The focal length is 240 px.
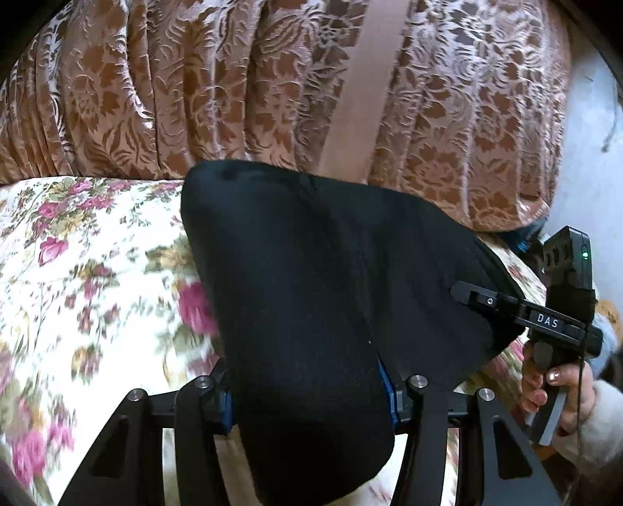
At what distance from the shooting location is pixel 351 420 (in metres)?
0.07

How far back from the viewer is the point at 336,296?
10.5 centimetres

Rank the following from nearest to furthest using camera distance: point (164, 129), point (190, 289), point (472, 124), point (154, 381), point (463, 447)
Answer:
point (463, 447), point (154, 381), point (190, 289), point (164, 129), point (472, 124)

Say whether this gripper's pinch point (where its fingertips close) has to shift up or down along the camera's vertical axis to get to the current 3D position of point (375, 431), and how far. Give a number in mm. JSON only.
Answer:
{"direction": "down", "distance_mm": 20}

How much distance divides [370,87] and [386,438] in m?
0.48

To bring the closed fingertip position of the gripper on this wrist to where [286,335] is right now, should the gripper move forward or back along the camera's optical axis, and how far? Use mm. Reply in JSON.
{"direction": "back", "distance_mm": 47}

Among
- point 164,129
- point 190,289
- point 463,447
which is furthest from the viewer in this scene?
point 164,129

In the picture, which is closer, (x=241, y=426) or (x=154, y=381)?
(x=241, y=426)

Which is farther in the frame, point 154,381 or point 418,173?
point 418,173

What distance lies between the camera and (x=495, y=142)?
419 millimetres

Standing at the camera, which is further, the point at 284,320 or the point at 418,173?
the point at 418,173

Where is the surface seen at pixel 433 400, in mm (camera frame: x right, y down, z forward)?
(41, 43, 63)

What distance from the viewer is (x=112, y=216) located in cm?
24.2

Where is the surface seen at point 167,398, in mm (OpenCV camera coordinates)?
(-53, 48, 69)

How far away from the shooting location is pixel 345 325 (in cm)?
9.5

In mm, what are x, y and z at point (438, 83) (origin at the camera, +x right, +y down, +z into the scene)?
(312, -453, 381)

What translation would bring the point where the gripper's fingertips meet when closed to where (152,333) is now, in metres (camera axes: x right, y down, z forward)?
(-0.122, 0.014, 0.023)

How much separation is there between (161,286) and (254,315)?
151 mm

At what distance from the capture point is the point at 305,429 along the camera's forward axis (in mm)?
65

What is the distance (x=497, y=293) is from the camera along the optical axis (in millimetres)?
157

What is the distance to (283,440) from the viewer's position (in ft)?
0.21

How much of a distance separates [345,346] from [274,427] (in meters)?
0.04

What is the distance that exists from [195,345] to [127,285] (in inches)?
3.69

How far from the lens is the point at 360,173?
474 millimetres

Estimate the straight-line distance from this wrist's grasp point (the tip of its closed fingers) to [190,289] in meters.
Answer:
0.13

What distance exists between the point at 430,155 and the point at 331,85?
32.1 cm

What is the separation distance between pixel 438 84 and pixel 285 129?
405mm
